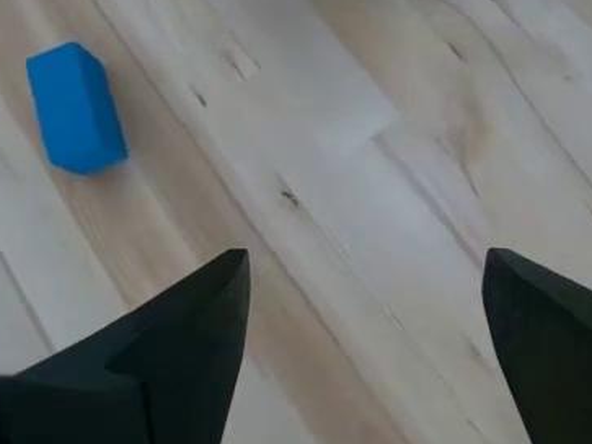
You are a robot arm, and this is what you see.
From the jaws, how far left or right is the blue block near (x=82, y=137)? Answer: 0.130 meters left.
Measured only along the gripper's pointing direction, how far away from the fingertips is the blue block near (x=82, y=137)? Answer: 0.161 meters.
